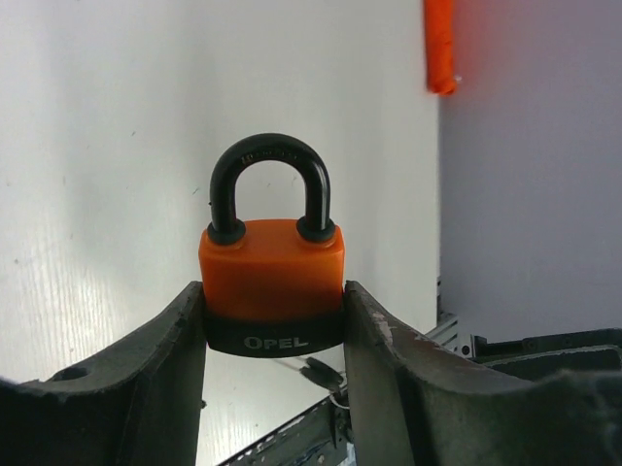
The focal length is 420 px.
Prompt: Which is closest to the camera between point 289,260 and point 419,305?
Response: point 289,260

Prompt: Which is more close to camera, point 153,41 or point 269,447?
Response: point 153,41

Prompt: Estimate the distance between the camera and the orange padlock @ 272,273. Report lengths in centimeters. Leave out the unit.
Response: 11.7

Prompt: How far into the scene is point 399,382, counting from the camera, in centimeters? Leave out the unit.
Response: 7.2

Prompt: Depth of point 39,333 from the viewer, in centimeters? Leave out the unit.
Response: 31.4

